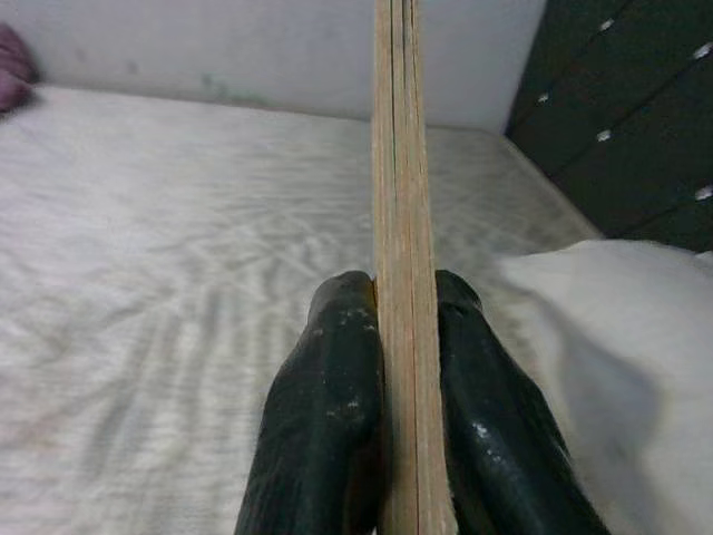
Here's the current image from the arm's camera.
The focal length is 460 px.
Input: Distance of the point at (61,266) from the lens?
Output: 61.5 cm
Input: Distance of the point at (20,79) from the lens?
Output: 99.8 cm
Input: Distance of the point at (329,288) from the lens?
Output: 8.8 cm
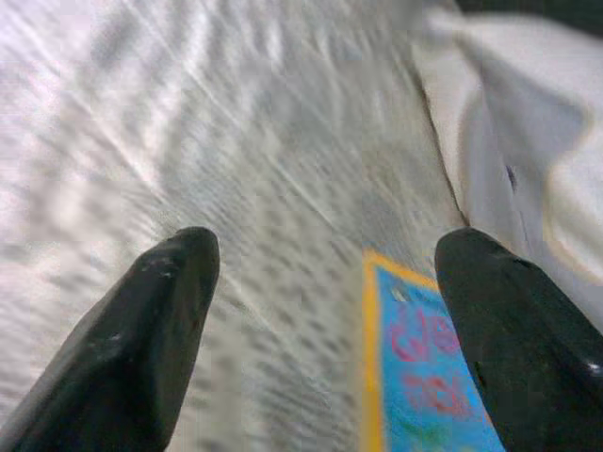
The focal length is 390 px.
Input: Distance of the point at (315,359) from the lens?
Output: 20.3 cm
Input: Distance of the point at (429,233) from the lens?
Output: 32.3 cm
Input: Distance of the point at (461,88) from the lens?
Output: 42.4 cm
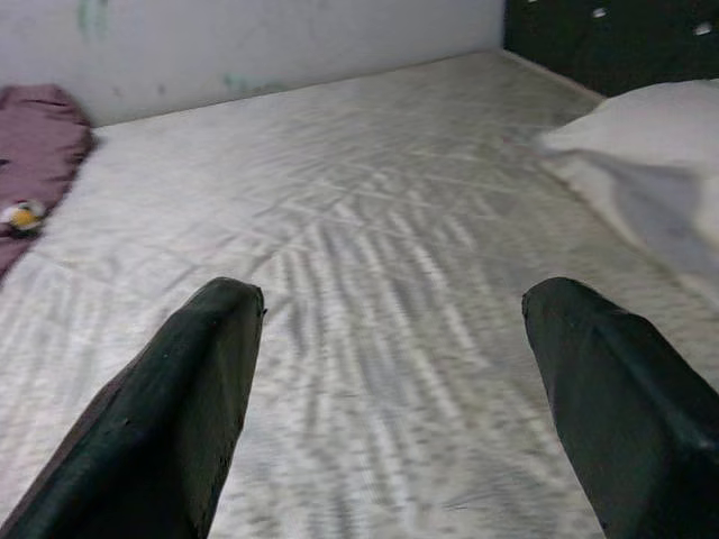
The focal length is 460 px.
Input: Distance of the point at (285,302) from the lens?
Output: 63.4 cm
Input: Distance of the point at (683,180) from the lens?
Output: 55.0 cm
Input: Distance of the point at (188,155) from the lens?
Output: 107.0 cm
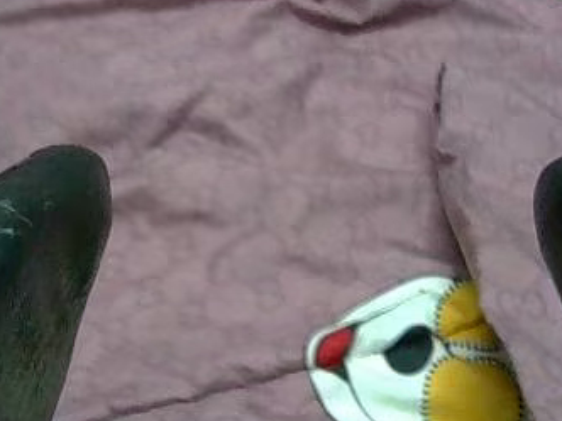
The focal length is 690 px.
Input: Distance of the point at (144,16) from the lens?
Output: 42.7 cm
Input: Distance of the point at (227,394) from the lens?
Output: 27.4 cm
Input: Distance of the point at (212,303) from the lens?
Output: 30.0 cm
